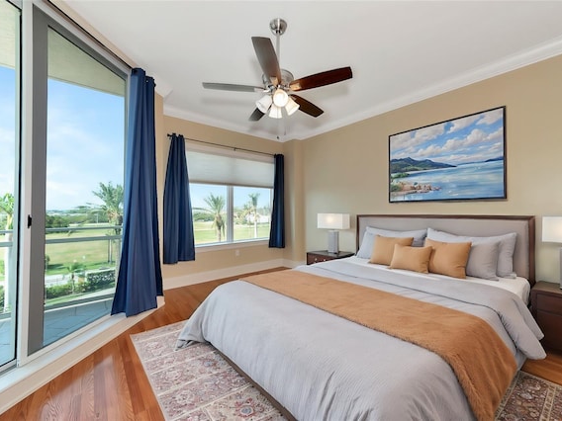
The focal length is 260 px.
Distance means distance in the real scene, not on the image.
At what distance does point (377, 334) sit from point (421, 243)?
2.22 meters

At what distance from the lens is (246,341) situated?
70.4 inches

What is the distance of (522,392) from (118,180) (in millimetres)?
4041

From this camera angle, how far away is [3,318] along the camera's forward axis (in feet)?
6.63

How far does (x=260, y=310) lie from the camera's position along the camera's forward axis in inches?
72.2

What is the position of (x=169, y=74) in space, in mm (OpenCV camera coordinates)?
(-1374, -1682, 3216)

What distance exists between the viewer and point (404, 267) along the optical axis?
2.81 meters

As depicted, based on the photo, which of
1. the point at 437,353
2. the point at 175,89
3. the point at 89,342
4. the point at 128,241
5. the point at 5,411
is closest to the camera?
the point at 437,353

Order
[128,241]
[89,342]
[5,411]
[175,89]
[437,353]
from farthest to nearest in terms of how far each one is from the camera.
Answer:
[175,89] → [128,241] → [89,342] → [5,411] → [437,353]

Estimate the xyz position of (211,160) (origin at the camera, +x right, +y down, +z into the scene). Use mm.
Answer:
(-1246, -895, 4648)

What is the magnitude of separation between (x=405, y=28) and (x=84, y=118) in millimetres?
3166

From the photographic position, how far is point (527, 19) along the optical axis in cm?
220

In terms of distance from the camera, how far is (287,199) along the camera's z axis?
5.53 meters

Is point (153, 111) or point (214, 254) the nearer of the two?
point (153, 111)

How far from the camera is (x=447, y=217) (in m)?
3.19

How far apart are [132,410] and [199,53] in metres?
3.15

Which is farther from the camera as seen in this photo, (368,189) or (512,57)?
(368,189)

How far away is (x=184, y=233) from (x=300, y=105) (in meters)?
2.73

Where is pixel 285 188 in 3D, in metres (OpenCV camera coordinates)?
(0.10, -0.48, 5.57)

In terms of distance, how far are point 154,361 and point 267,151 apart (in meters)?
4.17

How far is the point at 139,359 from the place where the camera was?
223cm

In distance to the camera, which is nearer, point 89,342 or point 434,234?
point 89,342

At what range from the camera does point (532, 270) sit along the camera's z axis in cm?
258
